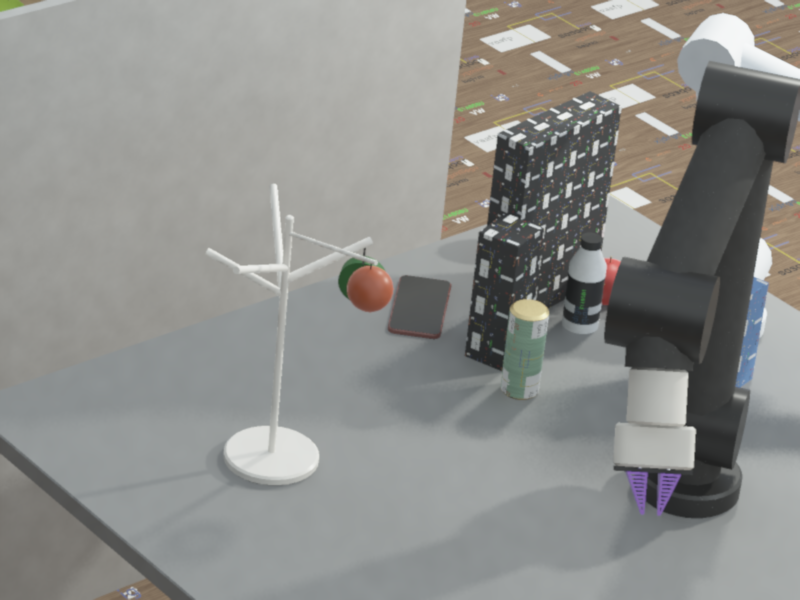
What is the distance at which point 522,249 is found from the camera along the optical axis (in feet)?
13.43

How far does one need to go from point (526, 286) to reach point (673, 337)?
0.64 meters

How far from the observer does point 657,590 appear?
12.370 ft

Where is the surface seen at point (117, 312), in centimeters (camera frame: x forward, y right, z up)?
(461.9, -43.4, -1.9)

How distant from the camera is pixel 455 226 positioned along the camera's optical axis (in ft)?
19.83

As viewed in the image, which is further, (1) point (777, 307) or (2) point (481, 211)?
(2) point (481, 211)

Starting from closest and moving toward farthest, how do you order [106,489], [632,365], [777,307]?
[632,365] < [106,489] < [777,307]

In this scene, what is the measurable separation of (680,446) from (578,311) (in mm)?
731

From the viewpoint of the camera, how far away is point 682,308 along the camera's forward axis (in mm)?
3524

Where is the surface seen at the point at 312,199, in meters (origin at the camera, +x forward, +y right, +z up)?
(4.791, -0.139, 0.160)

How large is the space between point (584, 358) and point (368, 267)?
643mm

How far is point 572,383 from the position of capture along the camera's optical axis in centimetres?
417.3

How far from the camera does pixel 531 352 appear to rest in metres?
4.08

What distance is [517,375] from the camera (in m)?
4.10

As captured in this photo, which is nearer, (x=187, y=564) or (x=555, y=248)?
(x=187, y=564)

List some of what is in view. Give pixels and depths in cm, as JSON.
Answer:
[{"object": "bottle", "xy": [585, 286], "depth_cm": 424.9}, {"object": "ball", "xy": [370, 289], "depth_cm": 365.8}]

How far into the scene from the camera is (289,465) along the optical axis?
3.91m

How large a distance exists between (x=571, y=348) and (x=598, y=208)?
22.0cm
